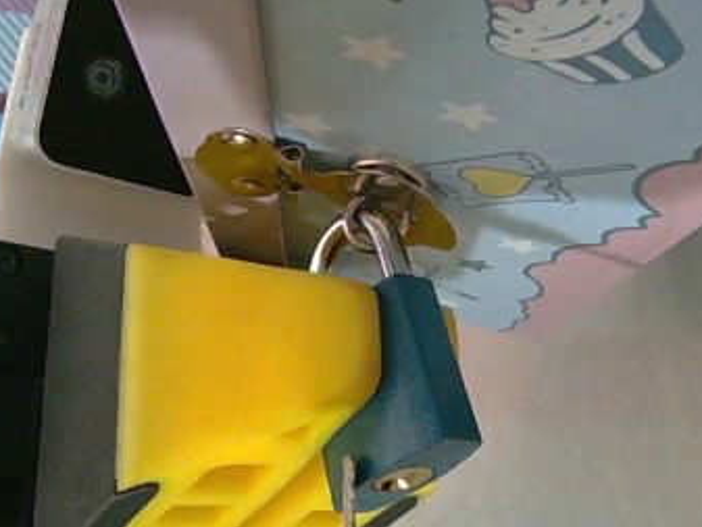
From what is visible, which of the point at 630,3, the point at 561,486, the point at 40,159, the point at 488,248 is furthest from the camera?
the point at 561,486

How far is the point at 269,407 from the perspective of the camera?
4.14 inches

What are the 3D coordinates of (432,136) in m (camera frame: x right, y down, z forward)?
(0.010, -0.016, 0.103)

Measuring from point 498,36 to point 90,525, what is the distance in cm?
8.3

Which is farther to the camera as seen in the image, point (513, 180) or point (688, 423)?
point (688, 423)

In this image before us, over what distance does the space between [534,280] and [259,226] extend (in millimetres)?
48

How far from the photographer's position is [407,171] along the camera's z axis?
0.369 feet

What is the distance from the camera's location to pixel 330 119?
0.104m

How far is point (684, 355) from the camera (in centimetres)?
18.0

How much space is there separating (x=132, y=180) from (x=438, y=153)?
0.300 feet

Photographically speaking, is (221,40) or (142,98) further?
(142,98)

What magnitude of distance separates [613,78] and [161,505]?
0.262ft

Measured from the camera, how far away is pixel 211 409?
0.346 ft

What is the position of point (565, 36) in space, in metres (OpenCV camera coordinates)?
(0.021, -0.022, 0.080)

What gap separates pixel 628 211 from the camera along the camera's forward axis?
11.1cm

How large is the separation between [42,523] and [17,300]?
0.047 metres

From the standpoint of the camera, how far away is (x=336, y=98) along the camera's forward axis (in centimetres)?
9.8

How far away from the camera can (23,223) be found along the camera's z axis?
176mm

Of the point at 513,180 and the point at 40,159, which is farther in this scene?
the point at 40,159

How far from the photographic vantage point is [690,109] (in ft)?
0.285

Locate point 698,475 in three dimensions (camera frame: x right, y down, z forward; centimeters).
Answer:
(7.3, 4.5, 17.2)

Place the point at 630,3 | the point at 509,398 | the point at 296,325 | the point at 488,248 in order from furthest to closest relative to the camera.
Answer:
the point at 509,398
the point at 488,248
the point at 296,325
the point at 630,3

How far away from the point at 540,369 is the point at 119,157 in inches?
5.49
